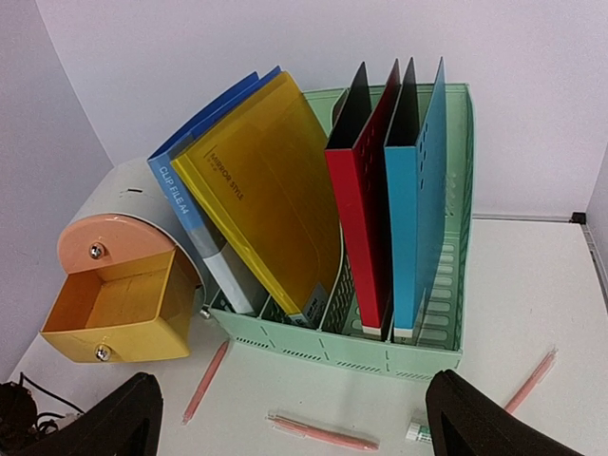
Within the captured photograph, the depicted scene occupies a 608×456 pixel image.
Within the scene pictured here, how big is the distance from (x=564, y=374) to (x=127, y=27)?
0.950m

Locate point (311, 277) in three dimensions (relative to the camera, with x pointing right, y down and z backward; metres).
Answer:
(0.017, 0.060, -0.396)

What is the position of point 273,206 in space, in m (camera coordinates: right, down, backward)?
(-0.026, -0.024, -0.351)

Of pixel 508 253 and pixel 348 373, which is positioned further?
pixel 508 253

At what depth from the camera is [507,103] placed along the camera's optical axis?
1.367ft

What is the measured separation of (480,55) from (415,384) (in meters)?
0.471

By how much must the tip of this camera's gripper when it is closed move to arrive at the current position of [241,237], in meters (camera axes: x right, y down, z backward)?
(-0.053, -0.043, -0.218)

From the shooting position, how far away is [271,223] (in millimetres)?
346

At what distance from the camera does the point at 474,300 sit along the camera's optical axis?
1.392ft

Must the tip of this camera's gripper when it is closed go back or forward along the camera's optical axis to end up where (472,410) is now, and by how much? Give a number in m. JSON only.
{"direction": "back", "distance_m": 0.024}

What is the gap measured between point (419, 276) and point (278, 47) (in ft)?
1.393

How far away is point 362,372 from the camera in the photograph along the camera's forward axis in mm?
395

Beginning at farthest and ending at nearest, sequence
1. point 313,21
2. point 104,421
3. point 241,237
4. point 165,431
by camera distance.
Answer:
point 313,21 → point 165,431 → point 241,237 → point 104,421

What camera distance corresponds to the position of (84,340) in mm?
338

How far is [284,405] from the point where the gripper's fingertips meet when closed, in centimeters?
34.3

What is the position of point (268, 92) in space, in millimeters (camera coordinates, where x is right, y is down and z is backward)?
(-35, -167, -376)

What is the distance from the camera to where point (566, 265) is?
408 millimetres

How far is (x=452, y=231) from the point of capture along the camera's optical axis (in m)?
0.505

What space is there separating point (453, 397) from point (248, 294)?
1.115ft

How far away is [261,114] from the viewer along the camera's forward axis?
356 mm

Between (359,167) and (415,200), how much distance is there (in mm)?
45

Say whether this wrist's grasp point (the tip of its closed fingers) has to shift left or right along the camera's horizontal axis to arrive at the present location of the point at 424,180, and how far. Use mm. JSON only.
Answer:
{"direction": "right", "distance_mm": 91}

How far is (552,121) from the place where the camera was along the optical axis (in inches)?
15.77

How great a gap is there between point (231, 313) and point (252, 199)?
16.9 centimetres

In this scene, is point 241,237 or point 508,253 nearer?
point 241,237

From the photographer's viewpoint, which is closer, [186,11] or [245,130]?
[245,130]

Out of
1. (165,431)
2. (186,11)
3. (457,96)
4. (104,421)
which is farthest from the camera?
(186,11)
